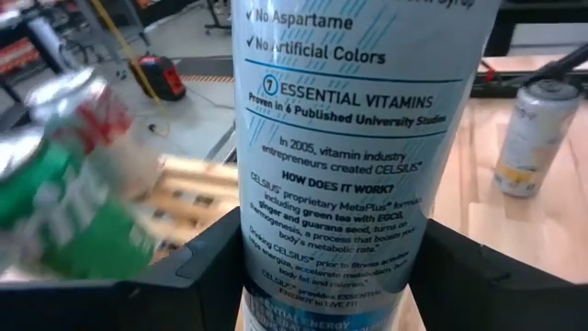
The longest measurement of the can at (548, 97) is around 152 millimeters.
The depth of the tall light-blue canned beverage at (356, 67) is 50 millimeters.
